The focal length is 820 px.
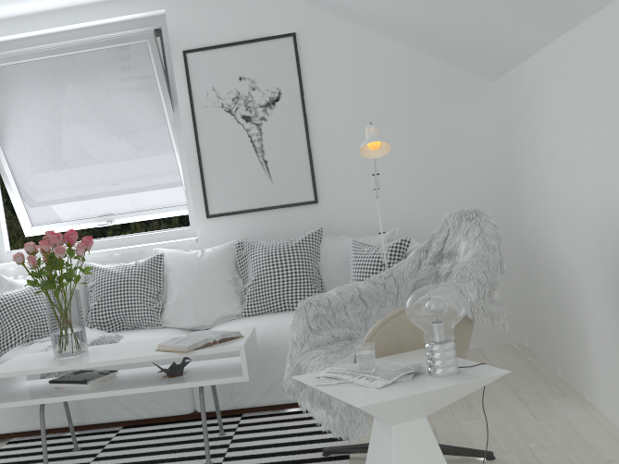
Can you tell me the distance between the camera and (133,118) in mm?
5406

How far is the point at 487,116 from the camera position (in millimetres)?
5153

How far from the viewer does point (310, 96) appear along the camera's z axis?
17.0ft

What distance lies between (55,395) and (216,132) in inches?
86.1

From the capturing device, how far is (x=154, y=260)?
4913 millimetres

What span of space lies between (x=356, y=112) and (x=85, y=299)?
6.68ft

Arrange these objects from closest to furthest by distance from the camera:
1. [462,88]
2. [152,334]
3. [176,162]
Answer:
[152,334] < [462,88] < [176,162]

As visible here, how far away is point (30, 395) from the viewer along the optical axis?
3.66 meters

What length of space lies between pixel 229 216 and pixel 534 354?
6.66ft

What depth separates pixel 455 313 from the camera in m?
2.47

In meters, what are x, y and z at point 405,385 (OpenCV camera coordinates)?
(0.29, 0.46, 2.46)

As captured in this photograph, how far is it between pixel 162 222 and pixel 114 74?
4.57m

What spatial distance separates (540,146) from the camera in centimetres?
414

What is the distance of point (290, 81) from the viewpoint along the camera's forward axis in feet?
17.0

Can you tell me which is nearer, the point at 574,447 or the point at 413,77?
the point at 574,447

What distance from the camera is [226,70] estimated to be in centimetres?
519

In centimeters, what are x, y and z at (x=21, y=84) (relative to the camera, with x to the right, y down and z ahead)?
(-187, -96, 524)

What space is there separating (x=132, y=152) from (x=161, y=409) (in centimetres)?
202

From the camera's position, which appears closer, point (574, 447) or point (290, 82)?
point (574, 447)

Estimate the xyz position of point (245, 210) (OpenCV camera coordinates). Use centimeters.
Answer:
(-41, -14, 523)

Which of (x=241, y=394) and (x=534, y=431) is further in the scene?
(x=241, y=394)

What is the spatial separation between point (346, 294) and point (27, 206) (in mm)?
3125

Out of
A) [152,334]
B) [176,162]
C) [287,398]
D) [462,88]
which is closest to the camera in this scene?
[287,398]
